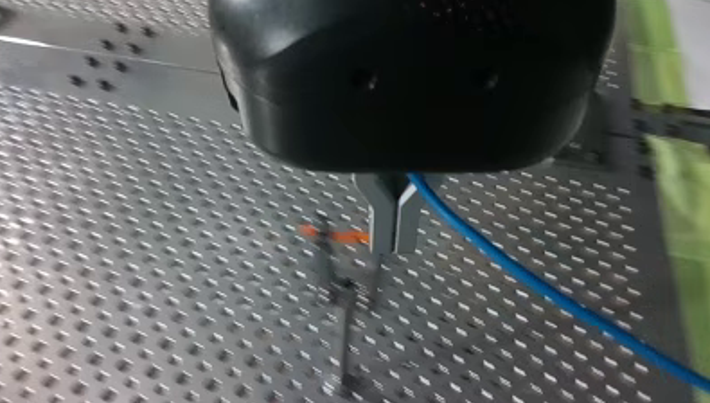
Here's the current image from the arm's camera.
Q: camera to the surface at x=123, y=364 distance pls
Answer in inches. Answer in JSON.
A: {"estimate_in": 14.0}
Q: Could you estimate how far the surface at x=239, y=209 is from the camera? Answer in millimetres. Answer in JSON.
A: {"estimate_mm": 435}
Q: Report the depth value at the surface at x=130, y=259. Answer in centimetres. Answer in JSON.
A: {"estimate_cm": 40.2}
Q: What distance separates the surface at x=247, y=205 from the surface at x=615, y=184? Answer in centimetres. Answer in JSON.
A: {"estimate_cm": 30.8}
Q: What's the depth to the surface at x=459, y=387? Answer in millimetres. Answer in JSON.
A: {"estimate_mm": 349}
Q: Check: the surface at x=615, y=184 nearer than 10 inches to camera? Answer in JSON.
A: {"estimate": false}
